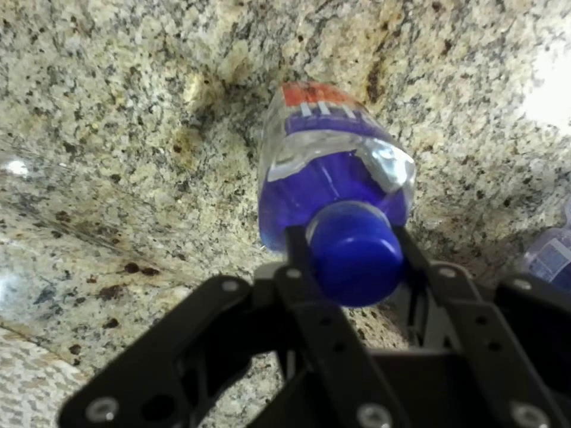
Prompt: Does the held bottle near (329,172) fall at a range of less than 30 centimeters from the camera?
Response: yes

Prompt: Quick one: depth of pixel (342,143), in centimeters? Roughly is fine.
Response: 18

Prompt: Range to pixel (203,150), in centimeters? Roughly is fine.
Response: 34

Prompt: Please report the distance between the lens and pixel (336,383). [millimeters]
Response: 76

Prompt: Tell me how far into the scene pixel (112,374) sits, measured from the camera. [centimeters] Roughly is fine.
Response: 9

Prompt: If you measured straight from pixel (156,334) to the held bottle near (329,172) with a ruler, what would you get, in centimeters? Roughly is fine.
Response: 10

